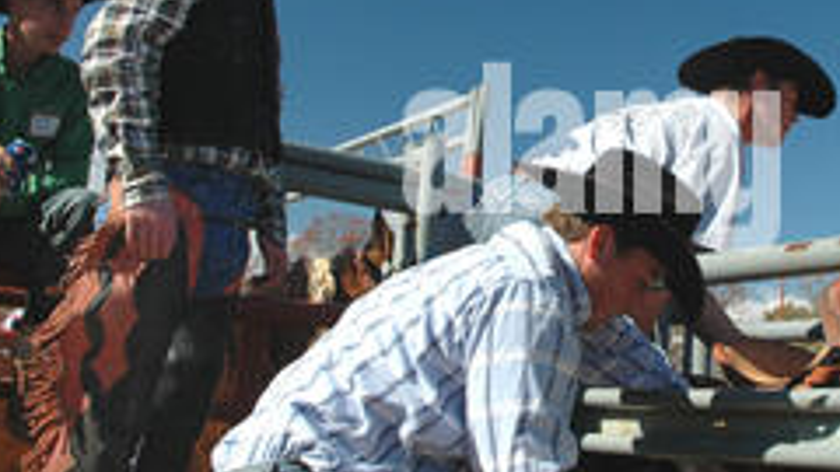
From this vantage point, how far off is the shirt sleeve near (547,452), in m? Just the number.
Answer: 1.76
